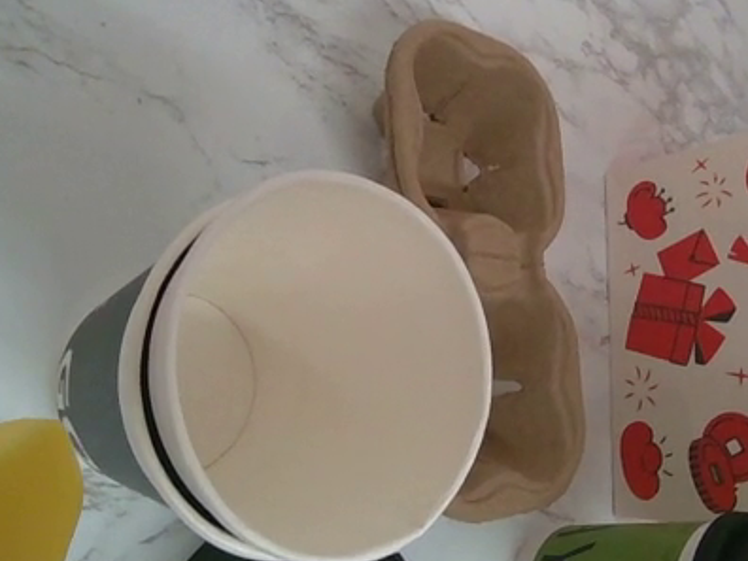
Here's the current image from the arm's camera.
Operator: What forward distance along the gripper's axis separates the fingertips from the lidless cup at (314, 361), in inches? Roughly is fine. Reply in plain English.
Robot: Ignoring sideways offset, the lidless cup at (314, 361) is ahead of the fingertips along the tool axis by 5 in.
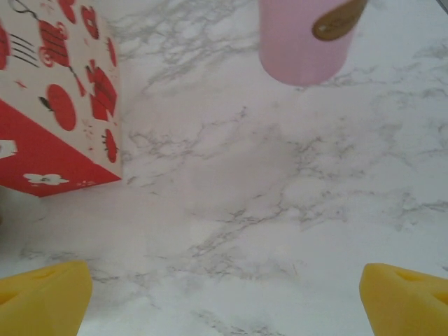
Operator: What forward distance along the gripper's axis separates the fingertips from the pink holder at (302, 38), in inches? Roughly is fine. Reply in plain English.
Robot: Ignoring sideways offset, the pink holder at (302, 38) is ahead of the fingertips along the tool axis by 9 in.
